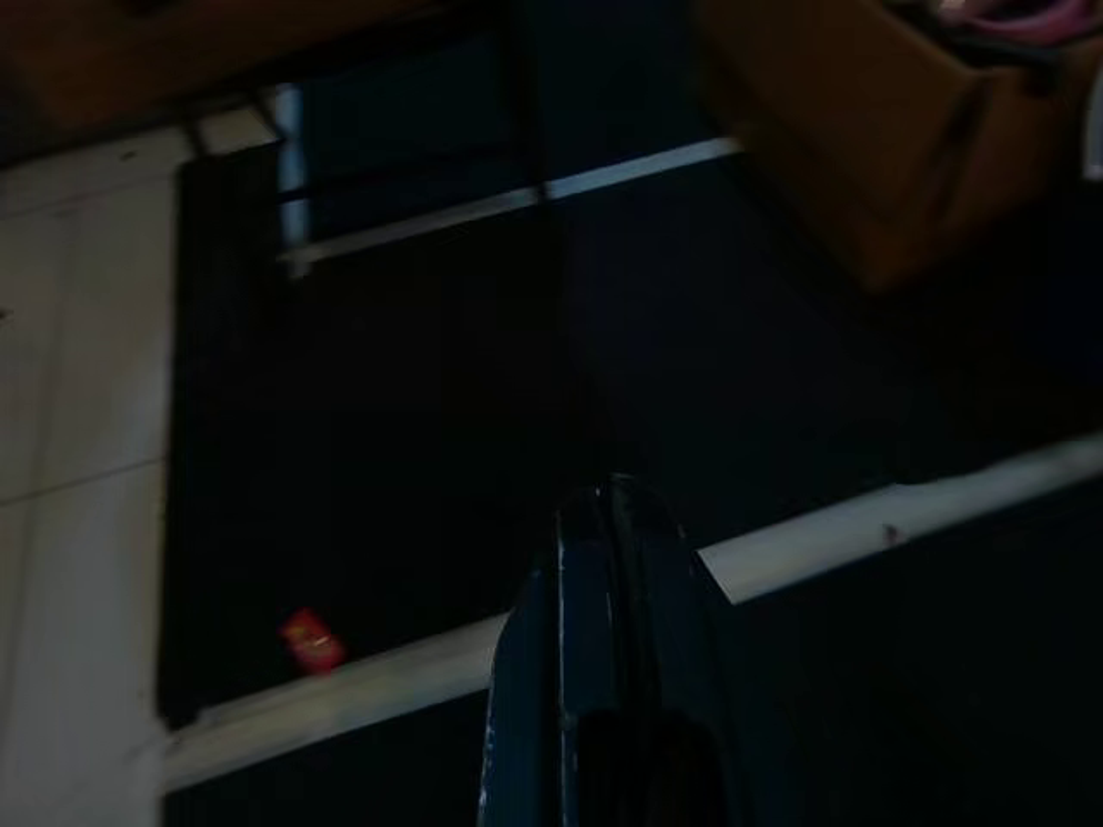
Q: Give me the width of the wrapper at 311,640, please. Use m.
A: ~0.046 m
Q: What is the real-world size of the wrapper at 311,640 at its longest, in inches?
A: ~2.9 in
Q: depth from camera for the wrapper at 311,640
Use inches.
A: ~29.4 in
